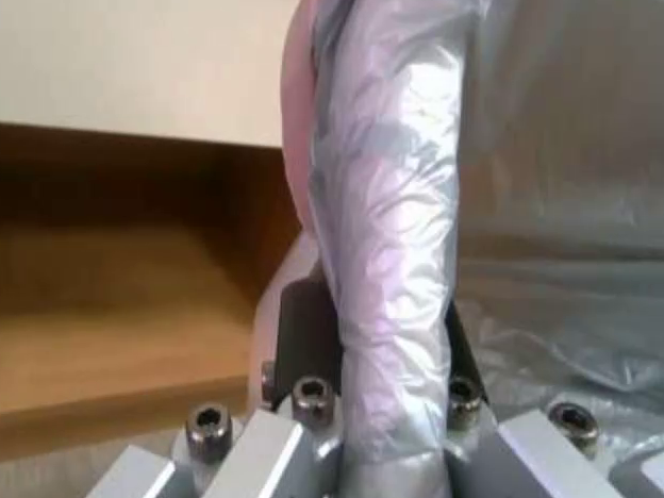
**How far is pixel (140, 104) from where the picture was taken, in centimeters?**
Pixel (140, 104) sits about 35.2 centimeters away.

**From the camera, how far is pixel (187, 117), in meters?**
It's 0.375 meters away.

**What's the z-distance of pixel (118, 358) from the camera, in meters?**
Close to 0.500 meters.

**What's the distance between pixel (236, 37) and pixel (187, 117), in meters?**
It's about 0.056 meters.

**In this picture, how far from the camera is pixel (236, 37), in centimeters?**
Approximately 36.4 centimeters.

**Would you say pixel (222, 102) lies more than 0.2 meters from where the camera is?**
Yes

